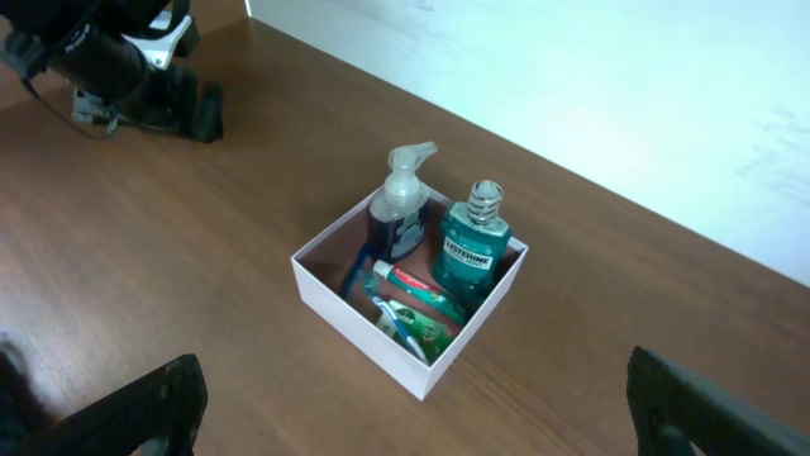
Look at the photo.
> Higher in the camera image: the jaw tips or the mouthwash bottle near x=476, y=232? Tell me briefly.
In the camera image, the mouthwash bottle near x=476, y=232 appears higher than the jaw tips.
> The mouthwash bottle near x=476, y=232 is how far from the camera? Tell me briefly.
Approximately 43.3 cm.
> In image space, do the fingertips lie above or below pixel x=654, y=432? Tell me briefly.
In the photo, the fingertips are above pixel x=654, y=432.
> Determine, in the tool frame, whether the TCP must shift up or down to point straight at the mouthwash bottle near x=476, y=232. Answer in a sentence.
Shift down.
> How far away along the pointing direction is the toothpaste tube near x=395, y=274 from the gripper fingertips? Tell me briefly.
Looks like 38.1 cm.
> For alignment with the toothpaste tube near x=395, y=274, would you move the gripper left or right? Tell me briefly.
Looks like left.
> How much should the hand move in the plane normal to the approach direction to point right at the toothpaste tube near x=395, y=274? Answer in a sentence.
Go 1.0 cm to the left and 20.2 cm down.
